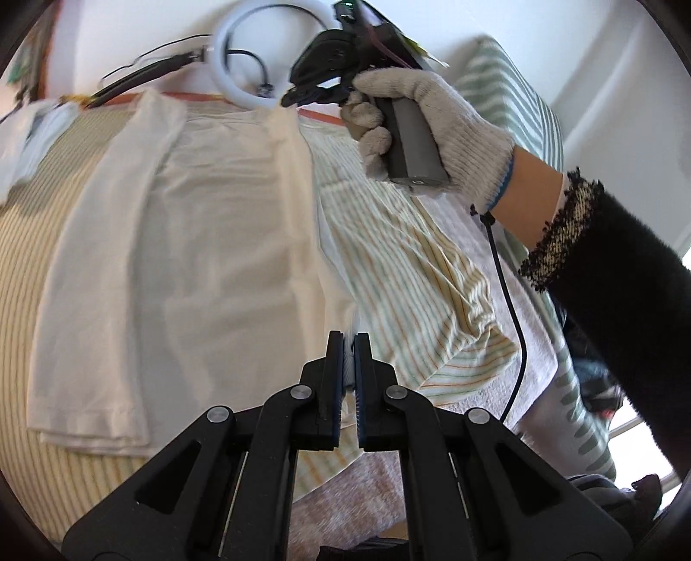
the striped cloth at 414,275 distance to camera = 260 millimeters.
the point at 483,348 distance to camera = 239 millimeters.
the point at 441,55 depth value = 445 millimeters.
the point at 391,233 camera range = 289 millimeters.
